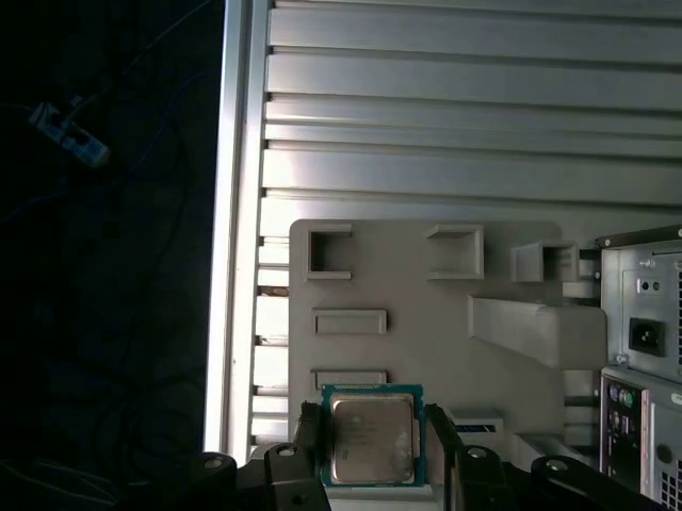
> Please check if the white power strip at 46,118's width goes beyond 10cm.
no
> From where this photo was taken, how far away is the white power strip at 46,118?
116.3cm
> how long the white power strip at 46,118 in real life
24.0cm
